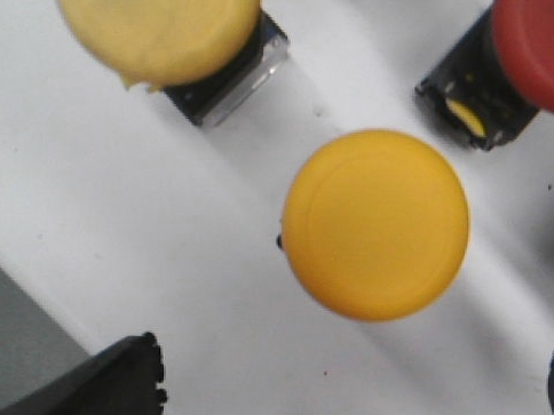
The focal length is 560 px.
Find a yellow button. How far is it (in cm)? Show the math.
Position in the image: (376, 234)
Opposite edges: (374, 130), (374, 319)
Size in the image = 319 - 130 = 189 px
True size ≈ 3.8 cm
Depth = focal length · true size / size in the image = 560 · 3.8 / 189 = 11.3 cm
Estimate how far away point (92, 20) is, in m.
0.10
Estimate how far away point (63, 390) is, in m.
0.08
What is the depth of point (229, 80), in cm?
14.7
